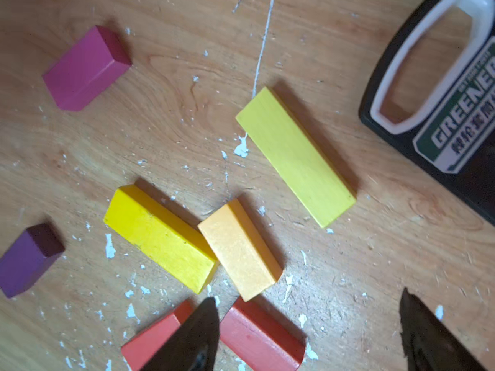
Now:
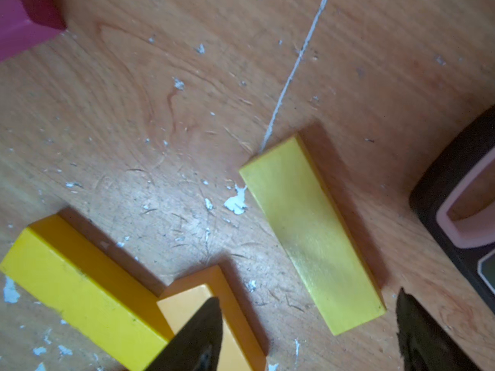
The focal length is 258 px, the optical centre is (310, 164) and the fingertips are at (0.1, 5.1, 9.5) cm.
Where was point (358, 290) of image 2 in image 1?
[331, 185]
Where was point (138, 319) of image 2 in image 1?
[187, 242]
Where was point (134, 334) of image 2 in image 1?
[186, 255]
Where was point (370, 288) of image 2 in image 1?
[339, 183]
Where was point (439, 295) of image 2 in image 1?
[404, 188]
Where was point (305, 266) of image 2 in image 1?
[291, 177]
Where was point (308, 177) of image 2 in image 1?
[279, 110]
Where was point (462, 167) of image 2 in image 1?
[378, 74]
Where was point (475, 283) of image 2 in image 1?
[418, 162]
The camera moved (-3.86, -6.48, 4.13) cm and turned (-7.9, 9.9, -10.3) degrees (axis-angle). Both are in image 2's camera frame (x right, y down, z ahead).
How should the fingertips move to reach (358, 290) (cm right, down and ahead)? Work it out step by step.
Match in image 1: (331, 185)
Lens distortion: small
With the camera's turn undone = (331, 185) rotated by (7.9, -9.9, 10.3) degrees = (286, 149)
Parallax in y = 149 - 290 = -141 px
Pixels from centre = 149 - 164 = -15 px
Depth = (focal length * move down - pixels from centre * move ahead) / parallax = (258 * (-6.48) - (-15) * 4.13) / (-141) = (-1671.84 - (-61.95)) / (-141) = -1609.89 / (-141) = 11.4 cm
Right of the camera ~ 2.1 cm
Down from the camera ~ 5.2 cm
From the fingertips = (right, down, depth) - fingertips = (2.1, 5.2, 11.4) - (0.1, 5.1, 9.5) = (2.0, 0.1, 1.9) cm
Between the fingers? no
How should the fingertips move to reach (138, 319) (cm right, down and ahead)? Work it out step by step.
Match in image 1: (187, 242)
Lens distortion: small
With the camera's turn undone = (187, 242) rotated by (7.9, -9.9, 10.3) degrees = (121, 182)
Parallax in y = 182 - 319 = -137 px
Pixels from centre = 182 - 164 = 18 px
Depth = (focal length * move down - pixels from centre * move ahead) / parallax = (258 * (-6.48) - 18 * 4.13) / (-137) = (-1671.84 - 74.34) / (-137) = -1746.18 / (-137) = 12.7 cm
Right of the camera ~ -8.5 cm
Down from the camera ~ 7.2 cm
From the fingertips = (right, down, depth) - fingertips = (-8.5, 7.2, 12.7) - (0.1, 5.1, 9.5) = (-8.6, 2.1, 3.2) cm
Between the fingers? no
